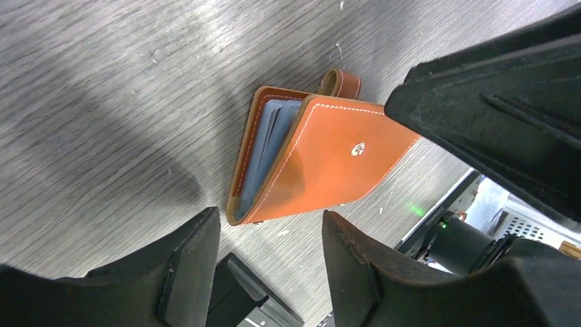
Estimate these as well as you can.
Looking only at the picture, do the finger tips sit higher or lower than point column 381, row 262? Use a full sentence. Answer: In the picture, the finger tips appear higher than point column 381, row 262.
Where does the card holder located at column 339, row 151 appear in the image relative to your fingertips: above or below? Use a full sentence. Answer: The card holder located at column 339, row 151 appears above the fingertips in the image.
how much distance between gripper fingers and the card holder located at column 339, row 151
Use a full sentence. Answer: Measured at the fingertips, my distance to the card holder located at column 339, row 151 is 1.8in.
